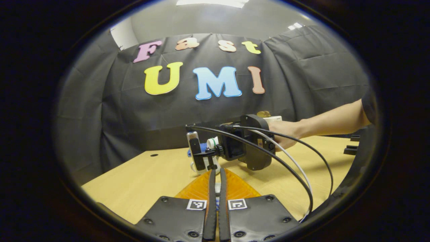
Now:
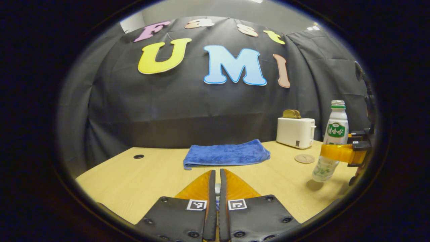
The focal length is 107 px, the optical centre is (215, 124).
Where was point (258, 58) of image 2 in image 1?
[235, 73]
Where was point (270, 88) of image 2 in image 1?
[245, 97]
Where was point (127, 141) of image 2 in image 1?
[140, 147]
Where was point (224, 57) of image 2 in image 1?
[209, 78]
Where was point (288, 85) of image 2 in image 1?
[262, 91]
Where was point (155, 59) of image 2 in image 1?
[157, 82]
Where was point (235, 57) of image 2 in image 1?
[217, 76]
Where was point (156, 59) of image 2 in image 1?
[159, 82]
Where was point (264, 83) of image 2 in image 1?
[240, 94]
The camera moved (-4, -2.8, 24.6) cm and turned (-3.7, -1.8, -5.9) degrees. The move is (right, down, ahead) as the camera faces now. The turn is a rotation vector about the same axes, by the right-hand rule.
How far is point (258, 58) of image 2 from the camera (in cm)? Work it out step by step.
Same point in image 1: (235, 73)
Lens distortion: too large to triangulate
Depth by eye ≈ 56.6 cm
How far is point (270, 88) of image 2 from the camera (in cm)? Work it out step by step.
Same point in image 1: (245, 97)
Lens distortion: too large to triangulate
Depth by eye ≈ 59.5 cm
